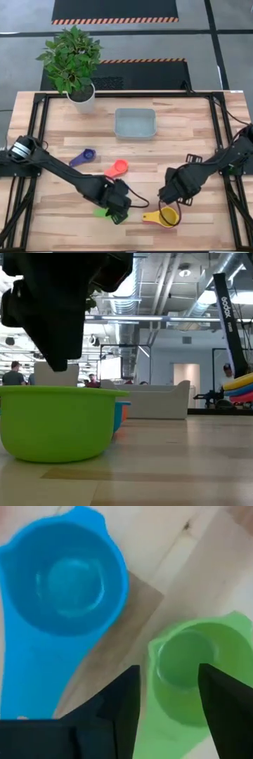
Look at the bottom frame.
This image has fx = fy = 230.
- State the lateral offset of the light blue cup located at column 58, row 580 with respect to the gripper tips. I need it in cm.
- 6.8 cm left.
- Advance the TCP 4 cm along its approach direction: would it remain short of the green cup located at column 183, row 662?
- Yes.
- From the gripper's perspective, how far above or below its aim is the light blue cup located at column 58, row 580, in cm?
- I'd say 3.9 cm up.
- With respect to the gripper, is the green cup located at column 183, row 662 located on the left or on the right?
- For the green cup located at column 183, row 662, it's right.
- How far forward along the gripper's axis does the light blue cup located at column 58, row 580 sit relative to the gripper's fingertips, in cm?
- Approx. 5.4 cm.
